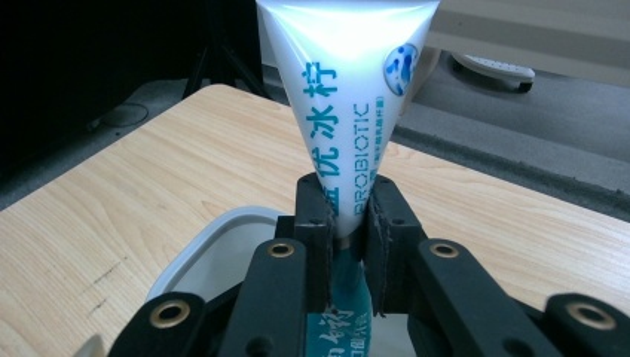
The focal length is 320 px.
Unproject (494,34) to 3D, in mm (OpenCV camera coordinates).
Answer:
(602, -480, 1074)

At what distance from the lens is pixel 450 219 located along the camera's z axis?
30.1cm

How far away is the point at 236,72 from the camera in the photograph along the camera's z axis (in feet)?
4.53

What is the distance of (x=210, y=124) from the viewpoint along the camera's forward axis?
41.0 cm

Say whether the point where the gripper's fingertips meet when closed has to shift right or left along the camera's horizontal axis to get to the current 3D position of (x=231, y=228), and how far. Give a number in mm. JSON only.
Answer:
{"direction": "left", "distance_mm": 52}

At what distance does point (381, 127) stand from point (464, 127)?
1.46 m

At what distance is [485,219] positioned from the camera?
0.986ft

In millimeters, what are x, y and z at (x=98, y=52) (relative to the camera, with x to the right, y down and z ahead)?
(-818, -476, 1216)

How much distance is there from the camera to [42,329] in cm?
23.4

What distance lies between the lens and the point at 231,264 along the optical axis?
17.7 centimetres

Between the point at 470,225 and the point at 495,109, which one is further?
the point at 495,109

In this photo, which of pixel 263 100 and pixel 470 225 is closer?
pixel 470 225

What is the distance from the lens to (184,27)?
57.18 inches

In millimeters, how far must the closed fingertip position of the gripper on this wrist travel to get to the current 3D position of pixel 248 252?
89

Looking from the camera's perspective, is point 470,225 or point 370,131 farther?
point 470,225

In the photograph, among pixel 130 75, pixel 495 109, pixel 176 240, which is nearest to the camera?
pixel 176 240

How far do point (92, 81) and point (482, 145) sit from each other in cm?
155.7

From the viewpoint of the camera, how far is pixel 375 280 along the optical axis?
0.08 metres

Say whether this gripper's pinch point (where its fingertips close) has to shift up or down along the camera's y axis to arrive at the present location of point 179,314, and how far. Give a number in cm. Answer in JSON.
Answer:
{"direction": "down", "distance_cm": 1.8}

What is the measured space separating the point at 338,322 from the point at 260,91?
52.84 inches

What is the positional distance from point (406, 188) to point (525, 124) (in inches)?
53.35

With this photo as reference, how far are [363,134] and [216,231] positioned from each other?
0.357ft

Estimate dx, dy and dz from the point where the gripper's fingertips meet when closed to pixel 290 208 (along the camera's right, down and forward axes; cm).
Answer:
(-3.2, 2.3, 19.8)

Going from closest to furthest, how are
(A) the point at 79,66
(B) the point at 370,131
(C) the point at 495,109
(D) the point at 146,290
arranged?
(B) the point at 370,131 < (D) the point at 146,290 < (A) the point at 79,66 < (C) the point at 495,109

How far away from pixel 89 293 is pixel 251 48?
1299 mm

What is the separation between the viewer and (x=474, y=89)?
1582mm

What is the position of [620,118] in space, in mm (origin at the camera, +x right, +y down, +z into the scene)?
(1339, -262, 1405)
